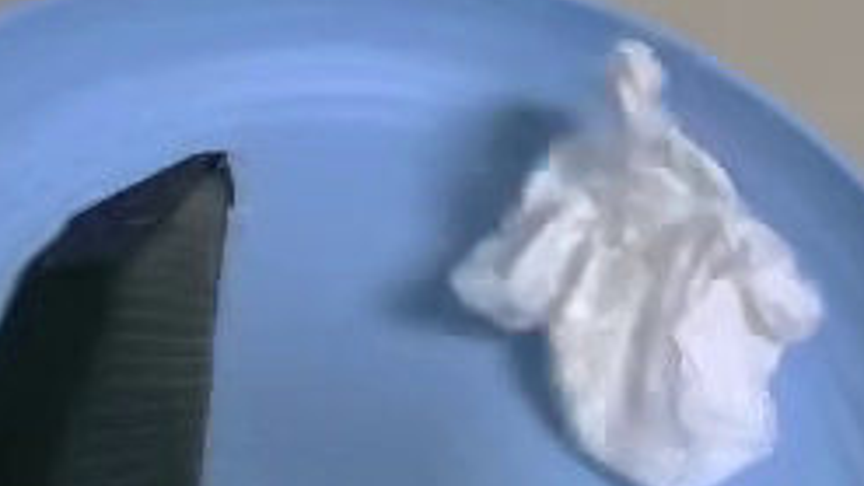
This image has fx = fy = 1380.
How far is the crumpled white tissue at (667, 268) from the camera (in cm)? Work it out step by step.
True size ≈ 4.3 cm
Endpoints: (549, 366), (746, 203)
Apparent size = √((746 - 549)² + (366 - 203)²) = 256 px
Depth = focal length · true size / apparent size = 1380 · 4.3 / 256 = 23.2 cm
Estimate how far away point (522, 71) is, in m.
0.261
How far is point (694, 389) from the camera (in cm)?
21.9
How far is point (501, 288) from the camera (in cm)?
22.5
